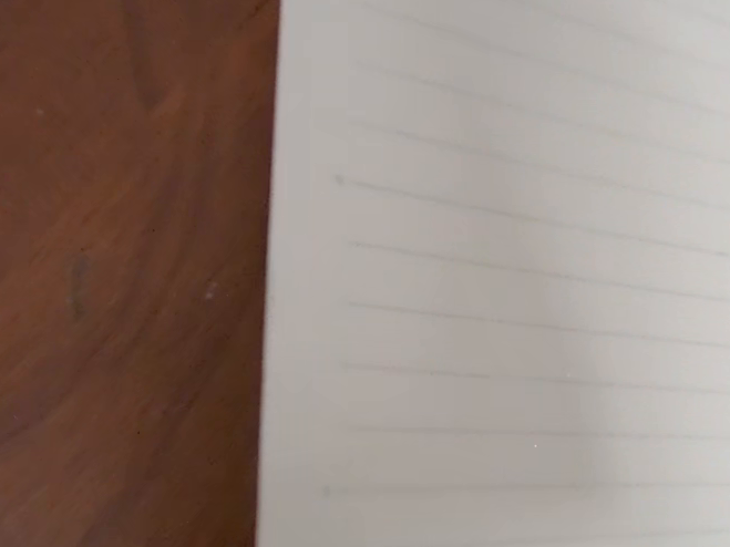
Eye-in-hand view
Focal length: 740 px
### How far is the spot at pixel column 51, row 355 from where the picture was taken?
Roughly 123 mm

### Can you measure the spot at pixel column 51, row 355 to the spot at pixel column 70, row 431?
Roughly 11 mm

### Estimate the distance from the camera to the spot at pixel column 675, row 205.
Roughly 133 mm

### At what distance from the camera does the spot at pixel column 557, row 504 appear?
Roughly 127 mm

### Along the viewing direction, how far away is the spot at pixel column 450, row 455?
Roughly 125 mm

